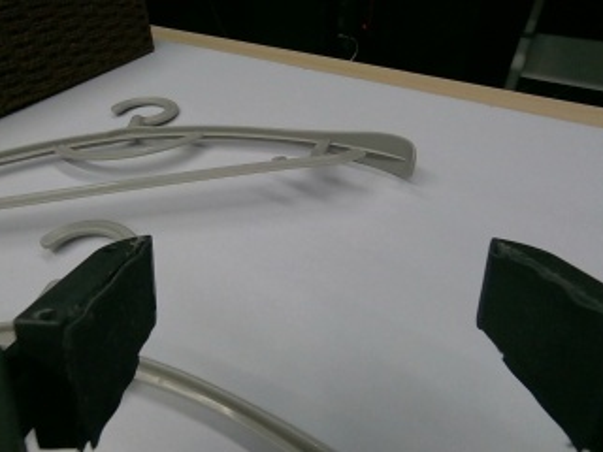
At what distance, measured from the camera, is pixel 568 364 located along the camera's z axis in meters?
0.076

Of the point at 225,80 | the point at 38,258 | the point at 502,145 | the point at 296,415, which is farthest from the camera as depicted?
the point at 225,80

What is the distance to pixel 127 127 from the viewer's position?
1.217ft

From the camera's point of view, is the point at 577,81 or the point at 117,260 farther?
the point at 577,81

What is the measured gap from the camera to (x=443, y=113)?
377 millimetres

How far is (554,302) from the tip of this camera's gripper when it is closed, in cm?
5.7

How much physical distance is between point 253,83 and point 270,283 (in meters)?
0.277

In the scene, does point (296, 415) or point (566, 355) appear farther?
point (296, 415)

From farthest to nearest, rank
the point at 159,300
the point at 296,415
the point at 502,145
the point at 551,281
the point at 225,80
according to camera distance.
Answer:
the point at 225,80, the point at 502,145, the point at 159,300, the point at 296,415, the point at 551,281

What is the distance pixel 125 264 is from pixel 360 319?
0.156 meters

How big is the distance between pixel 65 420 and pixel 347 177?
10.35 inches

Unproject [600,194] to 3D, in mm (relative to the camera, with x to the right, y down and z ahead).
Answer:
(200, -21, 287)

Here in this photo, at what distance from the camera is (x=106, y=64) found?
1.525 ft

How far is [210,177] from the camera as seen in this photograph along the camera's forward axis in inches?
11.65

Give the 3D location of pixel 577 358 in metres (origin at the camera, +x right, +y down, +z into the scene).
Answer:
(0.048, 0.023, 0.074)

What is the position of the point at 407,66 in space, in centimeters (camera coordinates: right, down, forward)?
(42.5, -64.1, 167.2)

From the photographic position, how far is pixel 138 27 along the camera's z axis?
489 mm

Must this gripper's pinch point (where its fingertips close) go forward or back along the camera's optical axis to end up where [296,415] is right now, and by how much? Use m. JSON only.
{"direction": "forward", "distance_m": 0.064}

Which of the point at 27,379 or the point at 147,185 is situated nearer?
the point at 27,379

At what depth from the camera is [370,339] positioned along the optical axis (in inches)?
8.04

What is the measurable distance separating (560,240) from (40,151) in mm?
386

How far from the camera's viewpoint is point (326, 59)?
546 mm

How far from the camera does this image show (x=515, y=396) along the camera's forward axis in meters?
0.183

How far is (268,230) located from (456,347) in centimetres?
12.7

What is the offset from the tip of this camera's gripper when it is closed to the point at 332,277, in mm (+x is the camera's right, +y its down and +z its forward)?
(15, 23, 121)

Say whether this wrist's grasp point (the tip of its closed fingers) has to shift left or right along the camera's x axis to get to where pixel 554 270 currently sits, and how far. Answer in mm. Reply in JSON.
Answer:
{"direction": "right", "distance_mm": 47}

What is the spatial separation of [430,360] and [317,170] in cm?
16.5
